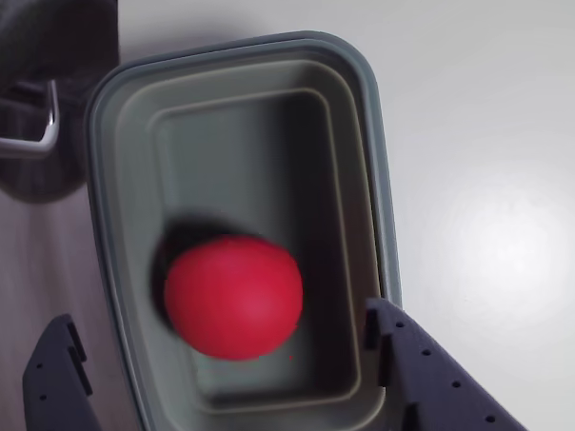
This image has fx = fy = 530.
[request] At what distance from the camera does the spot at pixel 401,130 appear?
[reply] 26.6 centimetres
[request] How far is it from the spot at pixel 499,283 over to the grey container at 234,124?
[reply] 16.1 centimetres
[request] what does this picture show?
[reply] a red roundish object sits in a grey-green rectangular container, with dark gripper fingers at the bottom edges and a pale surface to the right.
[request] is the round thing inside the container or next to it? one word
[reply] inside
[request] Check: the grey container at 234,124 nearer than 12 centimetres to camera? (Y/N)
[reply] N
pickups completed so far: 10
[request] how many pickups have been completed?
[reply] 10 pickups
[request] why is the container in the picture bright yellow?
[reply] it isn't yellow, the container is a dull grey-green.
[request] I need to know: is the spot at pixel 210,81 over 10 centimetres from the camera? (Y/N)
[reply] Y
